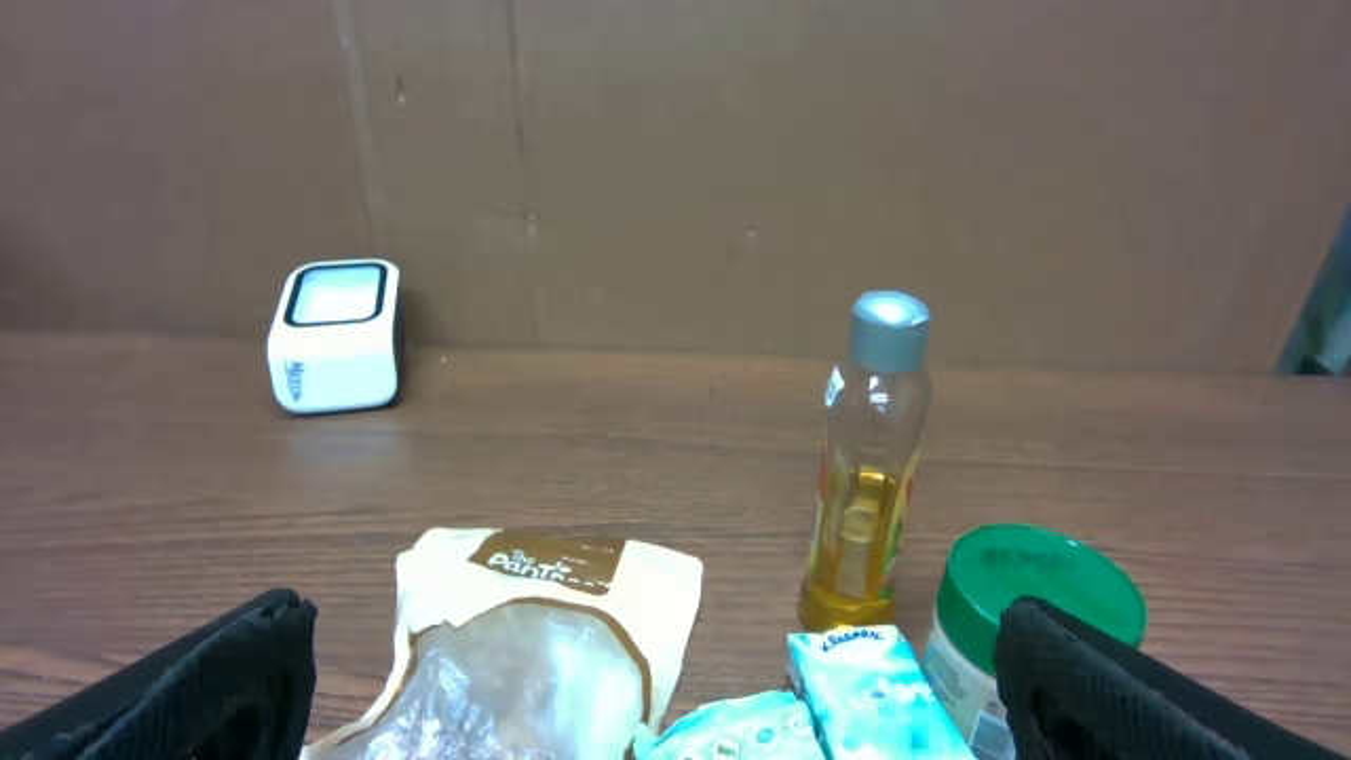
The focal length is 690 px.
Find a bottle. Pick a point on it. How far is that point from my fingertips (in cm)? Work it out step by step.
Where the fingertips would meet: pixel (668, 628), depth ≈ 9.5 cm
Bottle: pixel (879, 381), depth ≈ 27.6 cm
Ahead = object depth − fingertip depth = 27.6 − 9.5 = 18.1 cm
Right of the fingertips ≈ 8.5 cm
Down from the fingertips ≈ -3.3 cm
Straight-line distance = √(ahead² + right² + down²) = √(18.1² + 8.5² + (-3.3)²) = 20.3 cm
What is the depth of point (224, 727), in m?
0.075
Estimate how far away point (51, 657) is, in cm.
31.7
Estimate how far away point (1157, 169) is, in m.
0.533
